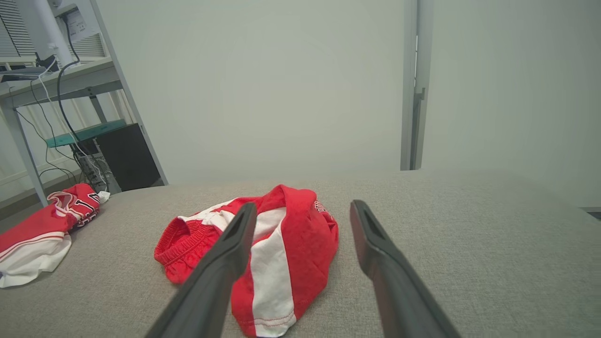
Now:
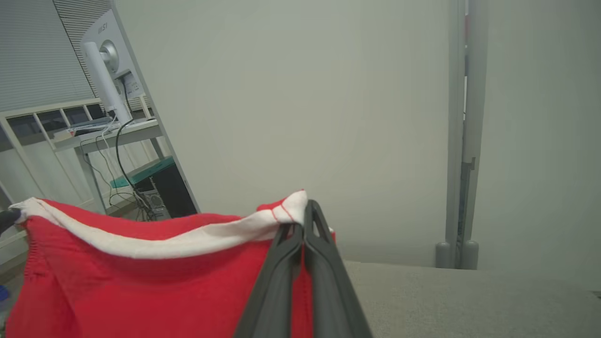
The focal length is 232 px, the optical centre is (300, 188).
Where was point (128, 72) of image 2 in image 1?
[74, 8]
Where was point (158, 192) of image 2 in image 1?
[103, 156]
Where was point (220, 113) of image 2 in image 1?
[186, 44]
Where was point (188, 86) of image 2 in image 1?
[152, 13]
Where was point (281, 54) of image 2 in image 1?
out of view
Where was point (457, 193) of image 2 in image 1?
[410, 123]
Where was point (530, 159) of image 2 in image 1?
[466, 87]
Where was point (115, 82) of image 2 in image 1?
[57, 19]
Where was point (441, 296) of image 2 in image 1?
[404, 178]
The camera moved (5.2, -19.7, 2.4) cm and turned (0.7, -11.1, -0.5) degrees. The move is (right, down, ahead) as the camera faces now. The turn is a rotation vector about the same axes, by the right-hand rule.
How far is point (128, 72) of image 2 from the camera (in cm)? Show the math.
Match in image 1: (74, 8)
Lens distortion: too large to triangulate
Depth by eye ≈ 100.8 cm
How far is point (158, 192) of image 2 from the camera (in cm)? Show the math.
Match in image 1: (103, 156)
Lens distortion: small
With the camera's turn undone = (103, 156) rotated by (-0.7, 11.1, 0.5) degrees = (171, 161)
Disparity in y = 161 − 192 = -31 px
Pixels from centre = 161 − 188 = -27 px
Depth = (focal length × move down − pixels from centre × move ahead) / disparity = (232 × (-19.7) − (-27) × 2.4) / (-31) = (-4570.4 − (-64.8)) / (-31) = -4505.6 / (-31) = 145.3 cm
